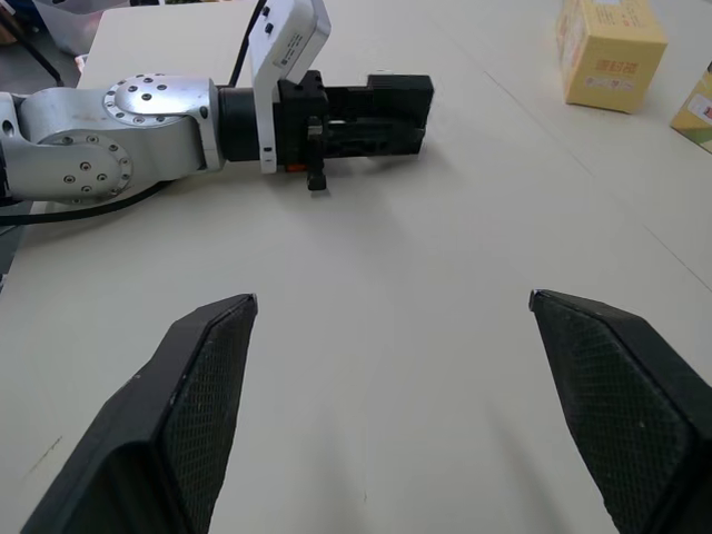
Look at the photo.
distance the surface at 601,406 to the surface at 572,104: 39 cm
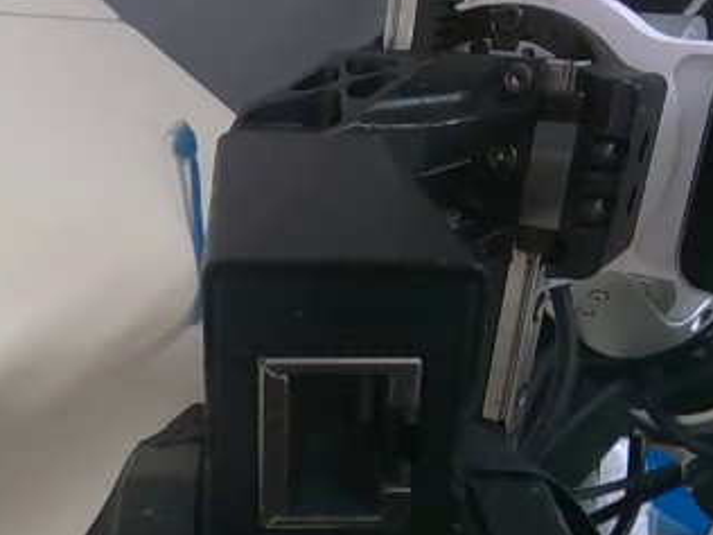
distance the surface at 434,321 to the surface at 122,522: 3 cm
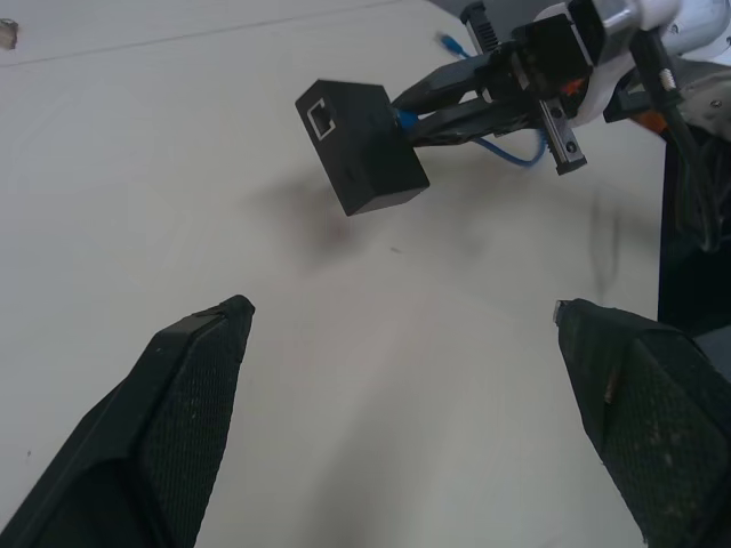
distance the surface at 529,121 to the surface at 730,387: 19 cm
